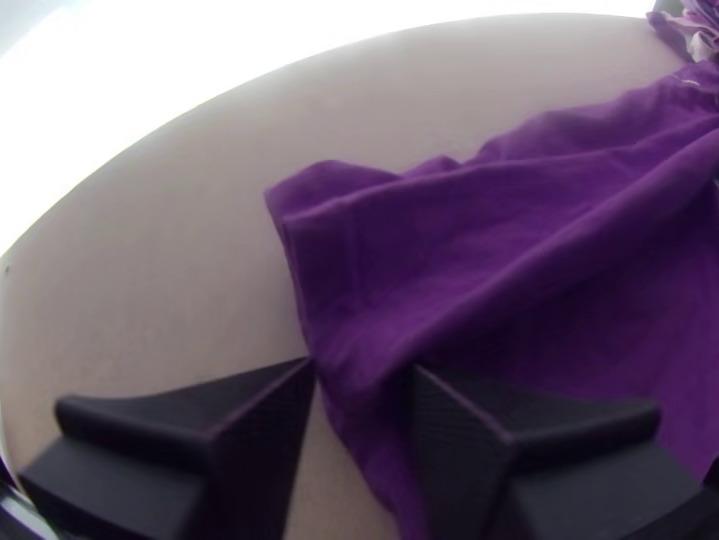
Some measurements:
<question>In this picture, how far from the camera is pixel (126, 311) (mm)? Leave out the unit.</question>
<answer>154</answer>
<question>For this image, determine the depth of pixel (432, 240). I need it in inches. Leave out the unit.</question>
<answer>5.5</answer>
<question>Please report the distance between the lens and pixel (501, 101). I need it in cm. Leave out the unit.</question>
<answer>20.8</answer>
